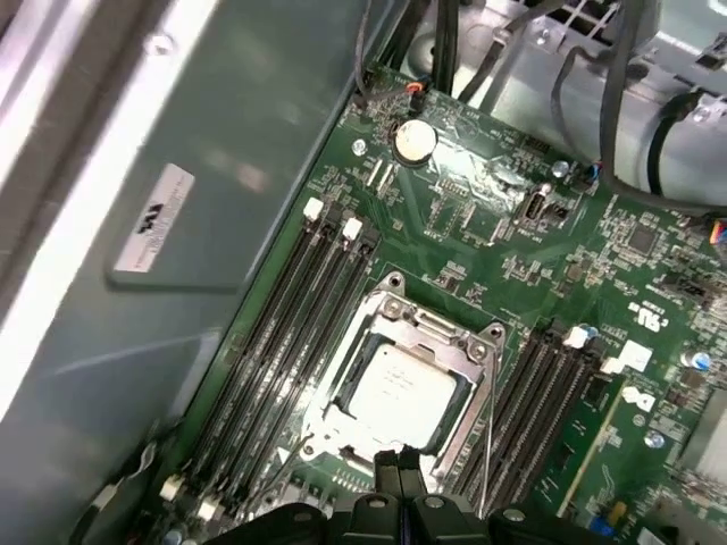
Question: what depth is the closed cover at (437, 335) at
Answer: Approximately 21.7cm.

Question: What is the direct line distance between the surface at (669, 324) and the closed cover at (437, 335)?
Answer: Approximately 11.5cm.

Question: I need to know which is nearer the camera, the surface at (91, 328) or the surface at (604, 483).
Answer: The surface at (91, 328).

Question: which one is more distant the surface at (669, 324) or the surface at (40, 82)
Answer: The surface at (669, 324).

